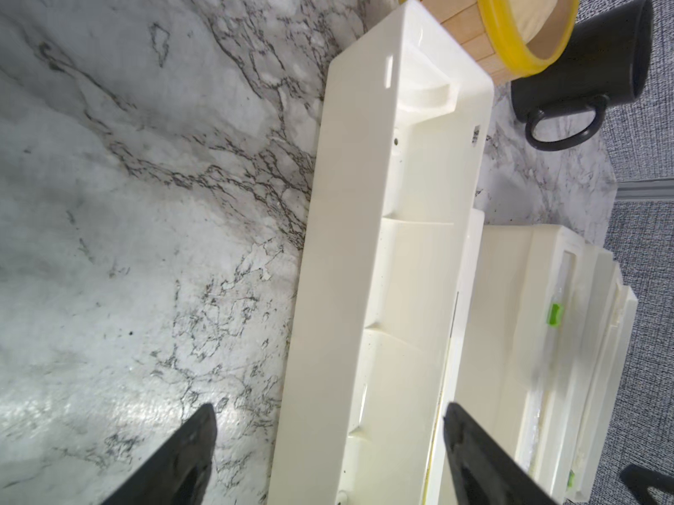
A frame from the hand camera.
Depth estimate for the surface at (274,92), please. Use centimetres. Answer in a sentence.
From the viewpoint of this photo, the surface at (274,92) is 16.1 centimetres away.
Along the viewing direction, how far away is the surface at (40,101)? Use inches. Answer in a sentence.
The depth of the surface at (40,101) is 4.1 inches.
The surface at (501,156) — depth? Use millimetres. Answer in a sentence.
The surface at (501,156) has a depth from the camera of 333 millimetres.
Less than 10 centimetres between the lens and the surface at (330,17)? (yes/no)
No
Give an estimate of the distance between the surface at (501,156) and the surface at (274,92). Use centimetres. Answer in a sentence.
The distance from the surface at (501,156) to the surface at (274,92) is 28.1 centimetres.
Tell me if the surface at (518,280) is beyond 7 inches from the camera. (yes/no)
Yes
